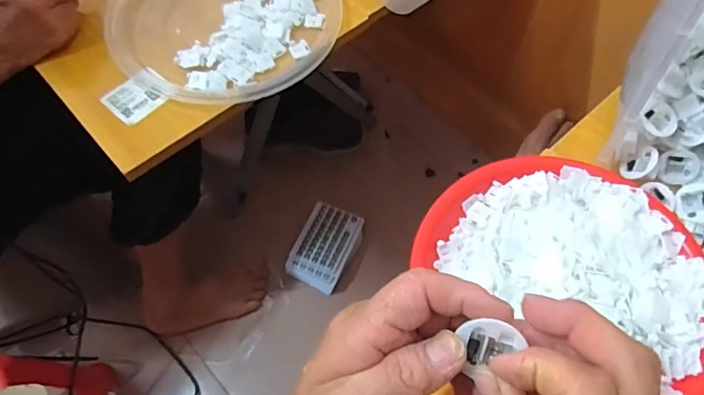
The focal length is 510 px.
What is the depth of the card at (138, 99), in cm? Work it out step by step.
Edges: (100, 99), (168, 99)
True span ≈ 6.6 cm
Span in the image = 168 - 100 = 68 px
Distance = focal length · true span / span in the image = 510 · 6.6 / 68 = 49.5 cm
